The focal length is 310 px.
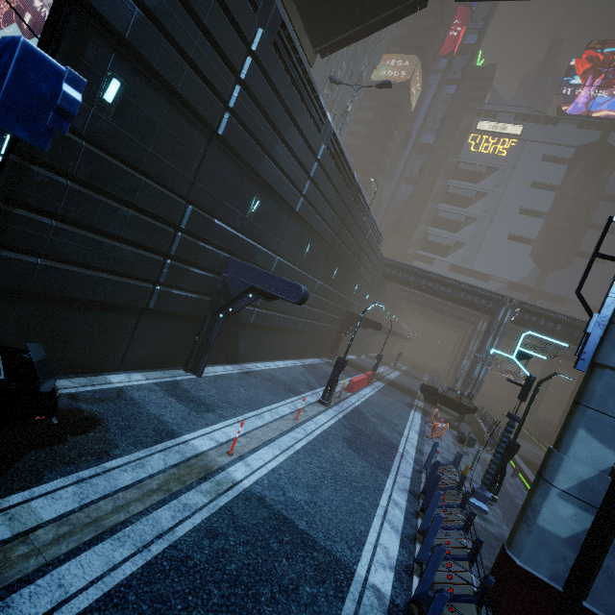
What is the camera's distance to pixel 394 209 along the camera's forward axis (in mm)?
71062

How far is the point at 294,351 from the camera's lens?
22.2 m

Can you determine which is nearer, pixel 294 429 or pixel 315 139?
pixel 294 429

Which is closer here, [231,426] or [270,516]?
[270,516]

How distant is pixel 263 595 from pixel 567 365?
65.0 meters

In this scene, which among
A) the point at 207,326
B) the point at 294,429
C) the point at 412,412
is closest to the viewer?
the point at 294,429

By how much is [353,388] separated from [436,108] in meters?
76.5

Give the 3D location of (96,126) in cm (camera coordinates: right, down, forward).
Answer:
(-485, -417, 707)

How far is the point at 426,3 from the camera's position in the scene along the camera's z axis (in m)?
15.6

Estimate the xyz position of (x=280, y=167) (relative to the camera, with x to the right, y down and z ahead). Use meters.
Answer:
(-1.16, -5.90, 12.98)

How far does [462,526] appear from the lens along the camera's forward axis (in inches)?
305

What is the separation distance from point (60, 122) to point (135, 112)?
7118 mm

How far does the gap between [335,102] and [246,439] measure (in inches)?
1805

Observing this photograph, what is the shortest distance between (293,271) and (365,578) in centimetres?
1354

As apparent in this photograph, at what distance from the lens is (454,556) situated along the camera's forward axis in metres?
6.69

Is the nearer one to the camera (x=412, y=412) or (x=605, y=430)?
(x=605, y=430)

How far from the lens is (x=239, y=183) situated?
11.5 m

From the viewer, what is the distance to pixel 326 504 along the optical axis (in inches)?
304

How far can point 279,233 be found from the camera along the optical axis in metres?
15.0

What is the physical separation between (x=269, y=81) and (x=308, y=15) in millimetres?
8169

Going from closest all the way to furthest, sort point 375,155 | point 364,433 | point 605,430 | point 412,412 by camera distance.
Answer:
point 605,430
point 364,433
point 412,412
point 375,155

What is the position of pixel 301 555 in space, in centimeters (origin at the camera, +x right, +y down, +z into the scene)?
(-12, 478, 592)

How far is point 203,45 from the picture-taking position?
8.27 meters
